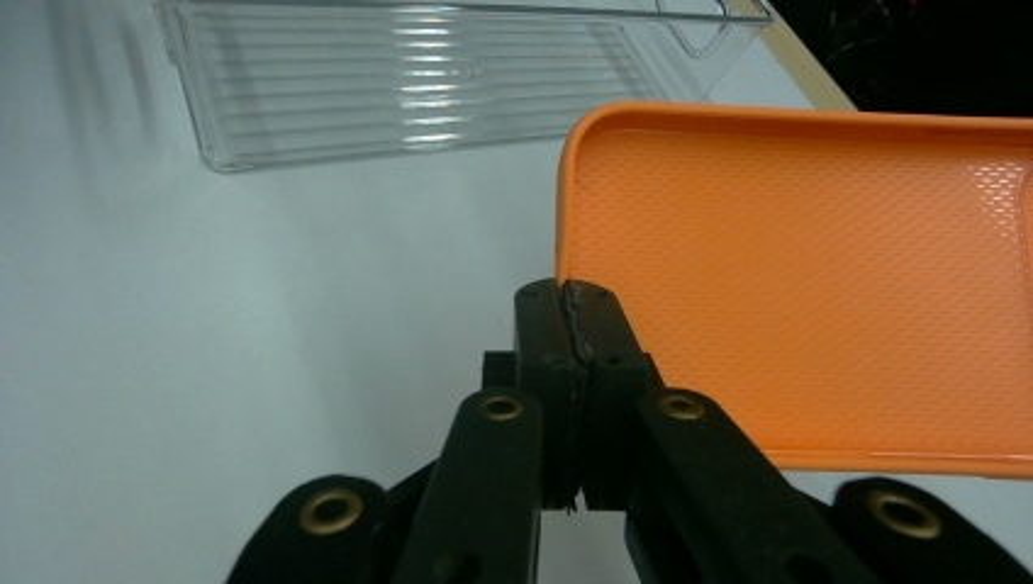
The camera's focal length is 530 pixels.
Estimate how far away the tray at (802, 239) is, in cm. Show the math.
Actual span ≈ 6.3 cm
Opposite edges: (790, 465), (804, 112)
Span in the image = √((804 − 790)² + (465 − 112)²) = 353 px
Depth = focal length × actual span / span in the image = 530 × 6.3 / 353 = 9.5 cm
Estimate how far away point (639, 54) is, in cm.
32.8
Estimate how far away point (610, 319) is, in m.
0.080
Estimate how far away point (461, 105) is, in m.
0.257
